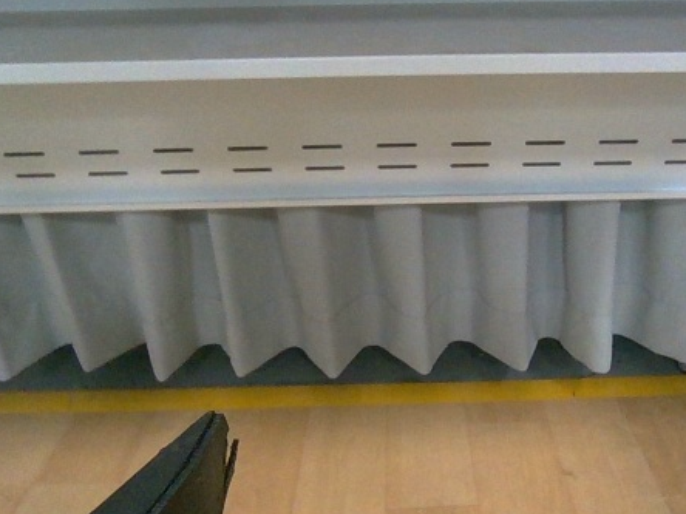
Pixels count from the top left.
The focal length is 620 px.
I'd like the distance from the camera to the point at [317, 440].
Roughly 87.3 cm.
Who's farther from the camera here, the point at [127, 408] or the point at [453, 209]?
The more distant is the point at [127, 408].
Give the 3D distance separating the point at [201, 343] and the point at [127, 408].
Roughly 15.1 cm in a straight line.
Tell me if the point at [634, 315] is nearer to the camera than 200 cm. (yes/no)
yes
